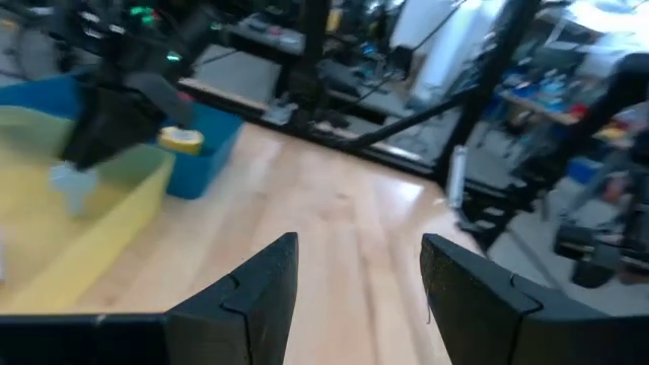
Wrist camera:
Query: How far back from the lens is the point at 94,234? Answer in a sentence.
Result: The depth of the point at 94,234 is 0.8 ft.
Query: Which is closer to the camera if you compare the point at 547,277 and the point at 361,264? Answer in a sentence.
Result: In the comparison between the point at 547,277 and the point at 361,264, the closer to the camera is the point at 361,264.
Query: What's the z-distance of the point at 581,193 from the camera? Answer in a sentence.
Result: Measured from the camera, the point at 581,193 is 11.6 ft away.
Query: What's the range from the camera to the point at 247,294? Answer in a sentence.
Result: The camera is separated from the point at 247,294 by 0.2 ft.
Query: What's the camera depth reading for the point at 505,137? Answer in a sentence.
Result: The depth at the point at 505,137 is 14.6 ft.
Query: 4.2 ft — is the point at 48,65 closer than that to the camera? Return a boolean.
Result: false
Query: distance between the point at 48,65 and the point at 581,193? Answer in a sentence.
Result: The real-world distance between the point at 48,65 and the point at 581,193 is approximately 16.0 ft.
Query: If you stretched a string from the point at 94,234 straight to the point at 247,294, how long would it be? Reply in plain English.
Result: Straight-line distance, the point at 94,234 to the point at 247,294: 0.8 ft.
